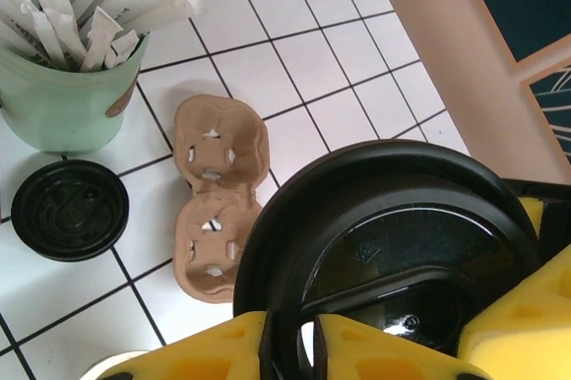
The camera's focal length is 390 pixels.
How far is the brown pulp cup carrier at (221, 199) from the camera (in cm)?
40.7
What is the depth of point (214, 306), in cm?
40.7
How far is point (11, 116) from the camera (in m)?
0.329
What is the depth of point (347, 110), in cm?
57.5
